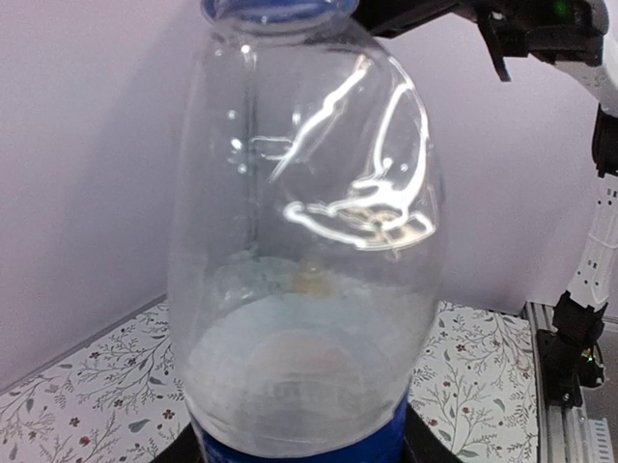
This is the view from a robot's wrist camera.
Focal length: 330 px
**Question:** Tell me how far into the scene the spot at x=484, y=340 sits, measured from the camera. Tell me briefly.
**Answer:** Maybe 51.8 cm.

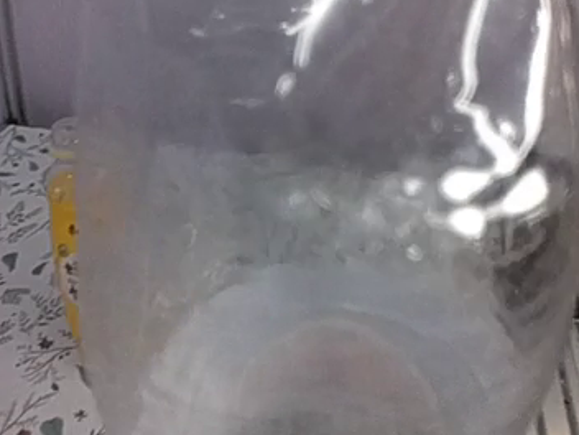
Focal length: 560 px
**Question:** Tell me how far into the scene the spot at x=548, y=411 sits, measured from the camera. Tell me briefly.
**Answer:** Maybe 41.6 cm.

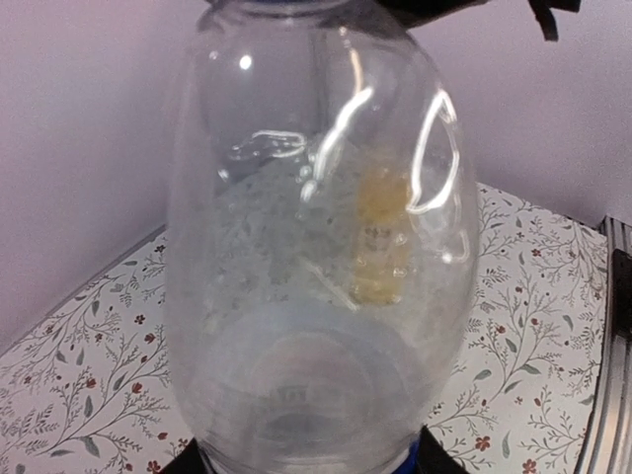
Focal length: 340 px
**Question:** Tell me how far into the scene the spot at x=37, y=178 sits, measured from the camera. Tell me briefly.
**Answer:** Maybe 37.6 cm.

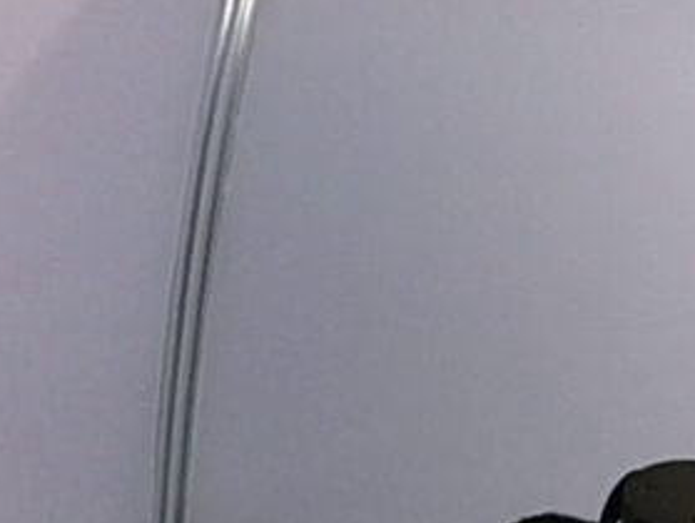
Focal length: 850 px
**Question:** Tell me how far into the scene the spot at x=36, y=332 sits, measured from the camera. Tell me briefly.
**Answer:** Maybe 74.4 cm.

